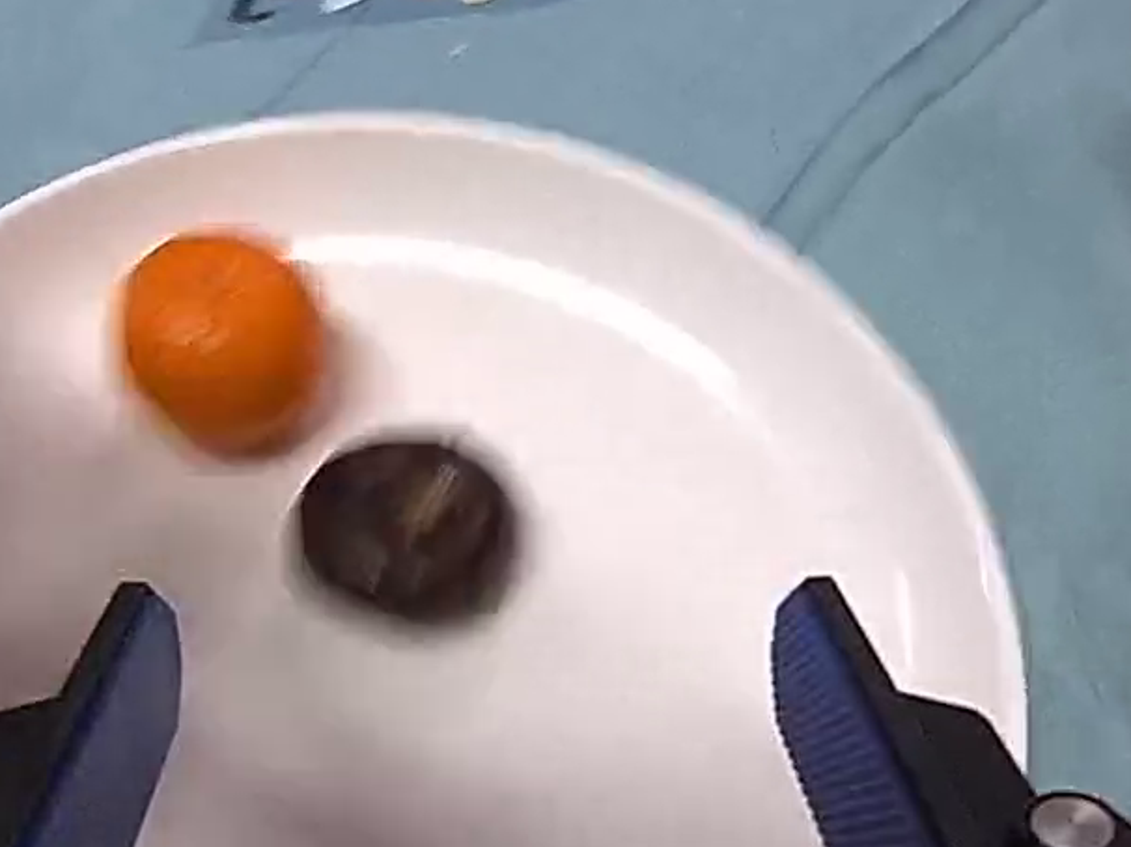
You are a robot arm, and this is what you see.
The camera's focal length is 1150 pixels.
Q: Can you tell how far the dark brown round fruit is from the camera?
(1) 21.2 cm
(2) 12.5 cm
A: 1
Q: How wide is the dark brown round fruit, so I know how far to open the claw?
(1) 4.2 cm
(2) 7.8 cm
A: 1
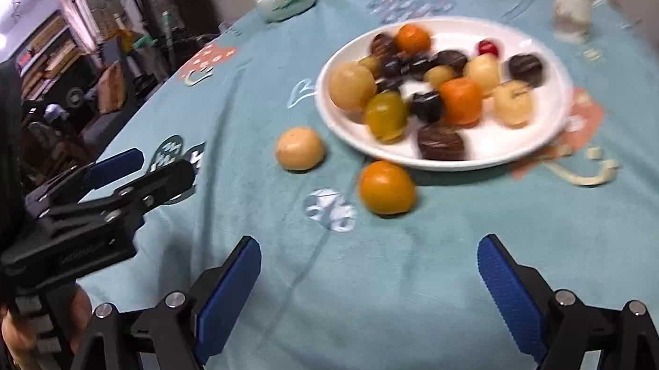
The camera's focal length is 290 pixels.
Q: Can you tell how far the bright orange at (x=462, y=95) is from the camera?
(1) 49.5 cm
(2) 23.2 cm
(3) 10.8 cm
(4) 105.8 cm
A: 2
Q: How wide is the dark purple fruit at (x=428, y=108), so I know how far to open the claw?
A: 2.8 cm.
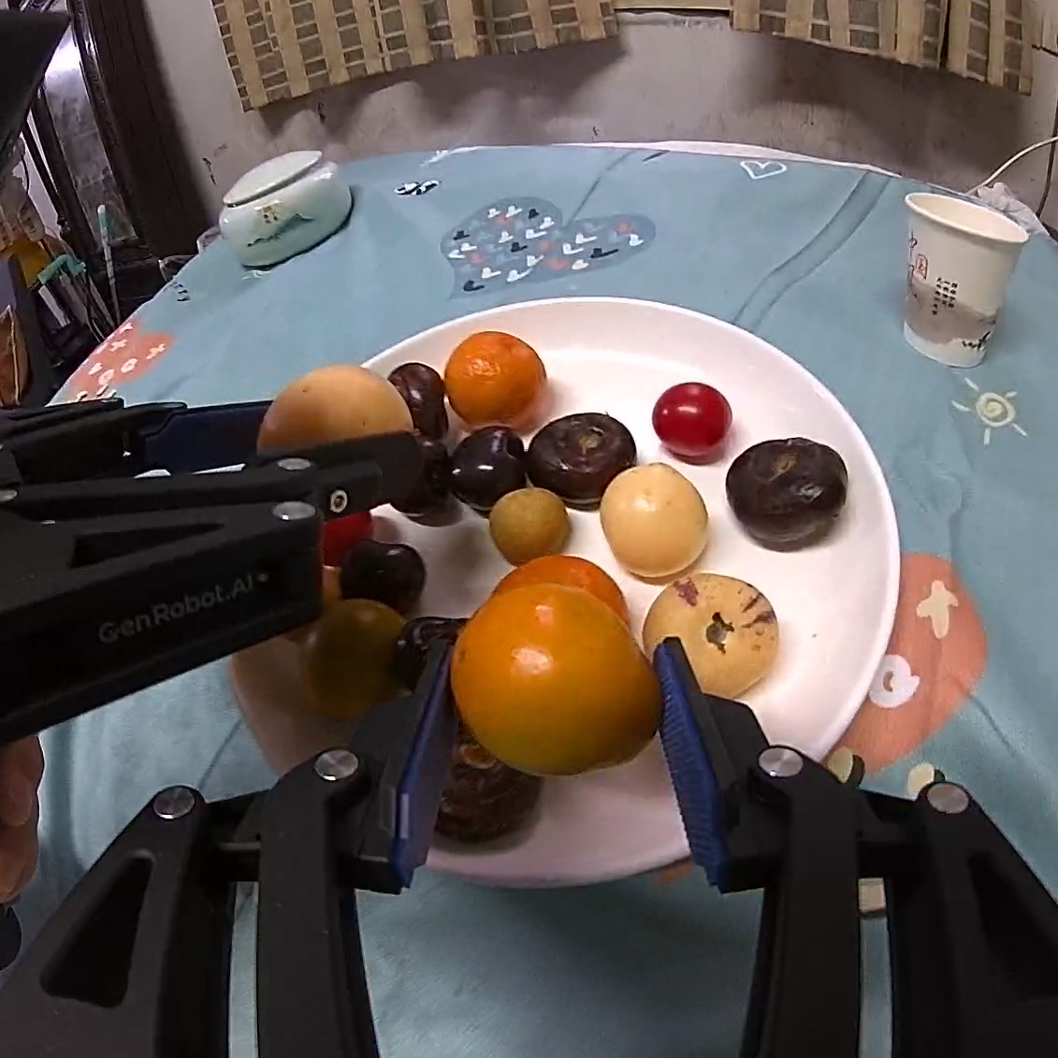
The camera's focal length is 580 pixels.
Q: Can you tell how far the bright orange at (x=550, y=681) is from the camera?
(1) 9.6 cm
(2) 5.1 cm
(3) 1.4 cm
(4) 2.7 cm
A: 1
Q: How wide is the bright orange at (x=550, y=681), so I know how far to open the claw?
(1) 5.1 cm
(2) 7.2 cm
(3) 10.2 cm
(4) 3.6 cm
A: 4
